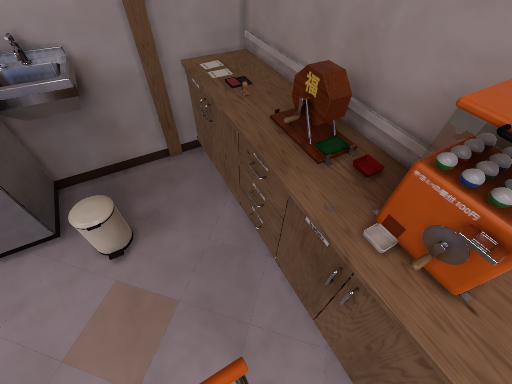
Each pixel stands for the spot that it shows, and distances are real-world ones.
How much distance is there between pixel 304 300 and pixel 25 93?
1827 millimetres

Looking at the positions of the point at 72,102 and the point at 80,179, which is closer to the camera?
the point at 72,102

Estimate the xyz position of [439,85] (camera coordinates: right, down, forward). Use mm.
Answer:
(663, -385, 874)

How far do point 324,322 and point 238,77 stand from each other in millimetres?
1538

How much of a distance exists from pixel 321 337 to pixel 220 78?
5.633ft

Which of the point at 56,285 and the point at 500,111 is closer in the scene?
the point at 500,111

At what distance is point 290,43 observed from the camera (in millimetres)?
1490

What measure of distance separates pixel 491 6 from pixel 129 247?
209.0cm

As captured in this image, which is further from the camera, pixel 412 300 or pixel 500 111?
pixel 412 300

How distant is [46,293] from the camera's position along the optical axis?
4.911ft

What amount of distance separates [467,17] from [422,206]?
606mm

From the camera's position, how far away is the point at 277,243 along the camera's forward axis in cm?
140.9

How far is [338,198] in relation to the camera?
0.962 metres

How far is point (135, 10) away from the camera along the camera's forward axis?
1481mm

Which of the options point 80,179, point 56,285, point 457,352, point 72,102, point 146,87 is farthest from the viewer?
point 80,179

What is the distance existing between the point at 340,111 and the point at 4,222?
1.939m

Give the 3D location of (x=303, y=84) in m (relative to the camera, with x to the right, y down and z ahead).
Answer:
(0.210, -0.475, 1.070)

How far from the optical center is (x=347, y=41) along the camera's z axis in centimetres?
113.9

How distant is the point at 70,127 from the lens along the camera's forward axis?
5.803 feet

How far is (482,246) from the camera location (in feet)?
1.802

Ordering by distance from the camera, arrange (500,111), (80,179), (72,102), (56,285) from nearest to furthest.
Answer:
(500,111), (72,102), (56,285), (80,179)

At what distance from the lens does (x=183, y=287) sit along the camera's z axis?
1.547 metres

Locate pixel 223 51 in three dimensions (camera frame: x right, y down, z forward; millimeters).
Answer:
(-260, -1124, 1936)
